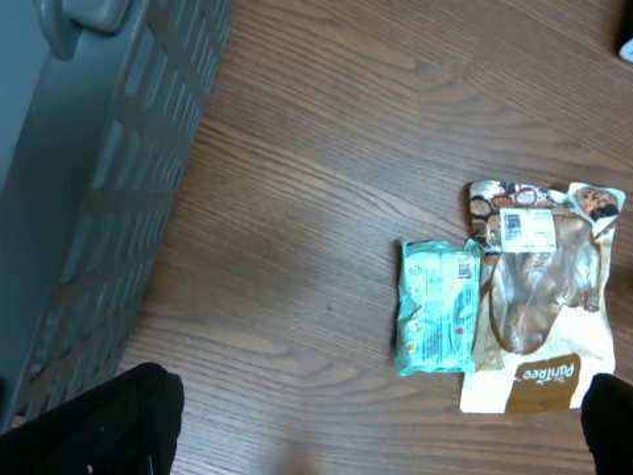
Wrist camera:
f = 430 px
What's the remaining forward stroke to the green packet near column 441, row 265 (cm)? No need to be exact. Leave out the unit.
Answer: 26
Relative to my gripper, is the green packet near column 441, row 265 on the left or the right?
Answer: right
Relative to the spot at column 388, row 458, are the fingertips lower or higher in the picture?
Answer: higher
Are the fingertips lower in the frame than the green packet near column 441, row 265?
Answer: yes
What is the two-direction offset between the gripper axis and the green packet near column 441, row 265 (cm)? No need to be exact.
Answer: 5 to the right, 12 down
